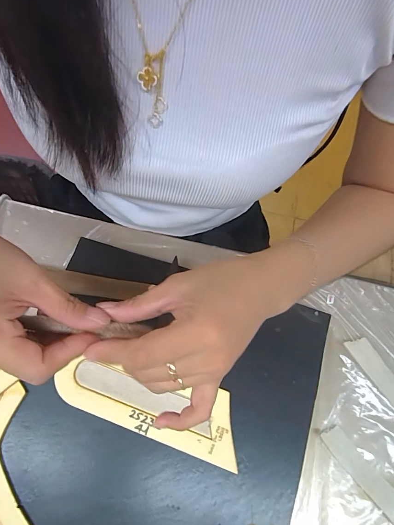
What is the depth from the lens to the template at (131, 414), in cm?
30.5
